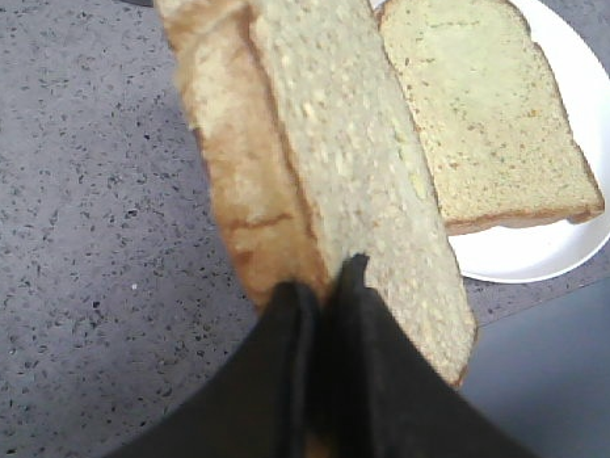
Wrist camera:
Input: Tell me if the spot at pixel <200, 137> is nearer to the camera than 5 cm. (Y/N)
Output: N.
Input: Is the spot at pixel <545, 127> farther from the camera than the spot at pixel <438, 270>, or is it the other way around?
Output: The spot at pixel <545, 127>.
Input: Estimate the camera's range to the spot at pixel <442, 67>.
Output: 32.2 cm.
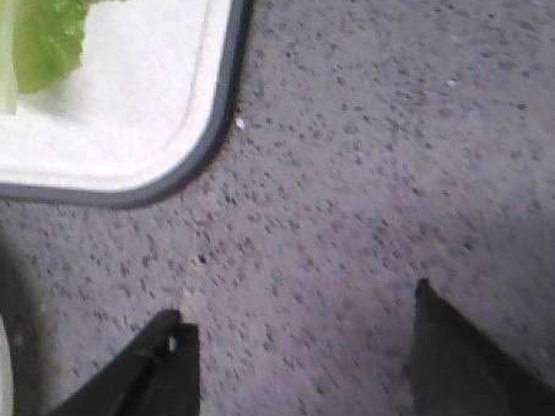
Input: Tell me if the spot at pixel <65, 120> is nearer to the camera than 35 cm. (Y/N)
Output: Y.
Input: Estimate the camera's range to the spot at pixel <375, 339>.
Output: 20.8 cm.
